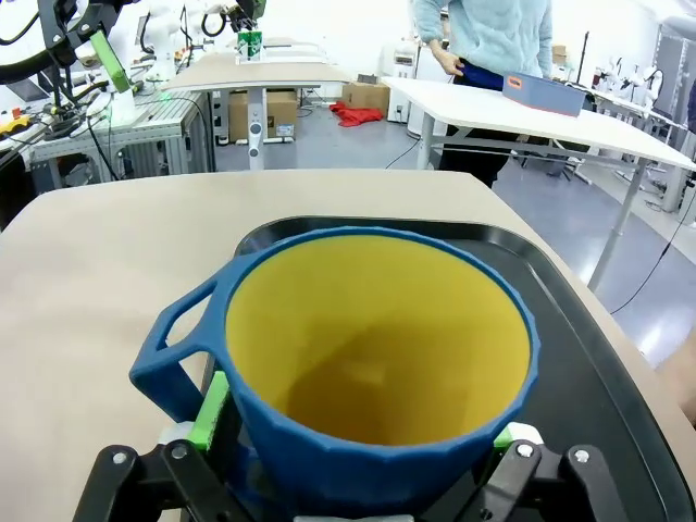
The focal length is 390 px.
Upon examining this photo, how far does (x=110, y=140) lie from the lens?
110.7cm

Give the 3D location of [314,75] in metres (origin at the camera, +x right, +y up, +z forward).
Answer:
(-0.114, 0.647, 1.188)

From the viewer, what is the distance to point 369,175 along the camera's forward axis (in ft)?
1.542

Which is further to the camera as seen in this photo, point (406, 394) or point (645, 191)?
point (645, 191)

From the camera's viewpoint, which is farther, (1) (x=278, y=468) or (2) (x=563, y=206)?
(2) (x=563, y=206)

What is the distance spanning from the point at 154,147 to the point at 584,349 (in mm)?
1873

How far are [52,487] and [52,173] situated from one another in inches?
58.01

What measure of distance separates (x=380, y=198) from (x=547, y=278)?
0.197 m

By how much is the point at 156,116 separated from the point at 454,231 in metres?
1.268

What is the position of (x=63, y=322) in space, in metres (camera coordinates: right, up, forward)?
(-0.211, -0.038, 0.234)

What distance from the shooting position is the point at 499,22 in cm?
112.2

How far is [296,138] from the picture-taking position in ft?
10.880

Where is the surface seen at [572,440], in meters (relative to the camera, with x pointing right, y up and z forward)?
(0.130, -0.099, 0.187)

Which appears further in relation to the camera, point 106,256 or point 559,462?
point 106,256

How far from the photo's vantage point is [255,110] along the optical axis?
3.901ft

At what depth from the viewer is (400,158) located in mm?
3030

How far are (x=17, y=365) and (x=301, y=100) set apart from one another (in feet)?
15.099

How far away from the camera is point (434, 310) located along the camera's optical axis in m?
0.117

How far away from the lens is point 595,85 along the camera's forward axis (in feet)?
13.846

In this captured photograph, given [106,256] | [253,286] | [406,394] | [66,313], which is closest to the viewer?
[253,286]

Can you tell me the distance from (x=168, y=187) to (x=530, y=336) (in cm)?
43.0

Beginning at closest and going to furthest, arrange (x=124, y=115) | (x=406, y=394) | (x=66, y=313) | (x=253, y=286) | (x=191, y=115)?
(x=253, y=286) < (x=406, y=394) < (x=66, y=313) < (x=124, y=115) < (x=191, y=115)

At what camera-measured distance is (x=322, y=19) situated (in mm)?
3729
